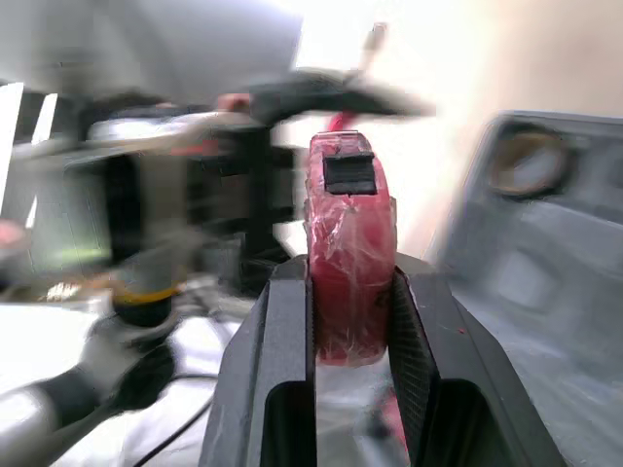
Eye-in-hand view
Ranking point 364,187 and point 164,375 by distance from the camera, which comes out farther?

point 164,375

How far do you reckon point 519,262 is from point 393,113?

127 mm

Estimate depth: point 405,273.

77 mm

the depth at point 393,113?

140 mm

